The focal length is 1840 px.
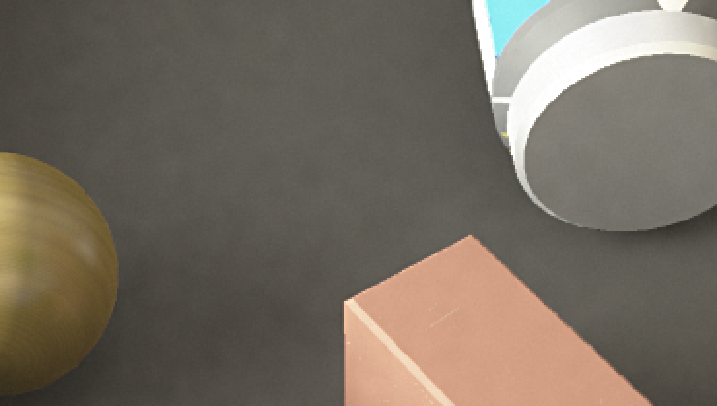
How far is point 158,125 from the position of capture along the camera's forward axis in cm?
49.9

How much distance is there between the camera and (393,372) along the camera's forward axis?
387mm

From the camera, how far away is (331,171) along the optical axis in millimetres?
486

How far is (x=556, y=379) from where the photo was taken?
0.376 metres

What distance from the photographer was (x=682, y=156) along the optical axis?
44.7 cm

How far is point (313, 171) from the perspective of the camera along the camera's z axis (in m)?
0.486

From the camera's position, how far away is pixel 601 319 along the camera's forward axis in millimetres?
449

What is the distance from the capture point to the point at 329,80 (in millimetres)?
511

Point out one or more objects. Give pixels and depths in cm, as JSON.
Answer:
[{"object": "jar", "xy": [613, 18], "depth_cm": 43.1}]
